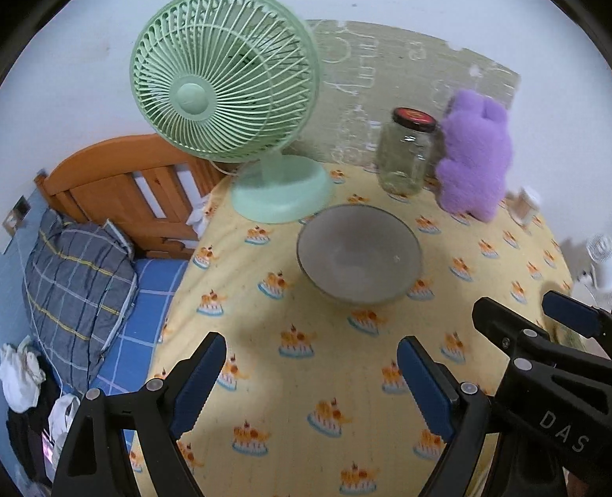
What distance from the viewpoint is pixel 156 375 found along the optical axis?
0.213m

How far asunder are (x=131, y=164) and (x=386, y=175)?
0.586m

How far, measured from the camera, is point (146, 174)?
49.3 centimetres

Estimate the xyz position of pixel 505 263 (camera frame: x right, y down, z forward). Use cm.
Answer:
(32.3, 1.6, 29.4)

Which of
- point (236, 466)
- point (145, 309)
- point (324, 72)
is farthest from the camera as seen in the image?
point (145, 309)

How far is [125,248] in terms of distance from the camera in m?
0.662

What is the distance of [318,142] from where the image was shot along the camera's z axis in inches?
17.00

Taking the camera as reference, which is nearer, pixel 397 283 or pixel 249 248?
pixel 397 283

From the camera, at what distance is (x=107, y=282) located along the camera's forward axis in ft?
1.810

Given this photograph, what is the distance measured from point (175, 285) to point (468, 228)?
2.368ft

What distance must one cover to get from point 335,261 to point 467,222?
0.869ft

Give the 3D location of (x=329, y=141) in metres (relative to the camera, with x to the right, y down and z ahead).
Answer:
(0.044, -0.203, 0.426)

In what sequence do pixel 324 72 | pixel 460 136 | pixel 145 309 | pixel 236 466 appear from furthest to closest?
1. pixel 145 309
2. pixel 324 72
3. pixel 460 136
4. pixel 236 466

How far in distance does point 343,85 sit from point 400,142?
0.464ft

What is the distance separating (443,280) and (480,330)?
0.677 feet

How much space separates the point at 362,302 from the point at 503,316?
12.5 cm

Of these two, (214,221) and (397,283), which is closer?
(397,283)

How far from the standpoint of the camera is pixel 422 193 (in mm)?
395

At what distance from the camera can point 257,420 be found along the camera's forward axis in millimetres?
191

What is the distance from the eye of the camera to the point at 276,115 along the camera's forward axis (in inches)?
7.77

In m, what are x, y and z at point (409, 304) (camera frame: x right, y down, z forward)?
(0.123, 0.065, 0.265)

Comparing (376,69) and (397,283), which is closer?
(397,283)

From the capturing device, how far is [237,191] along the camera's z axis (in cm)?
38.3
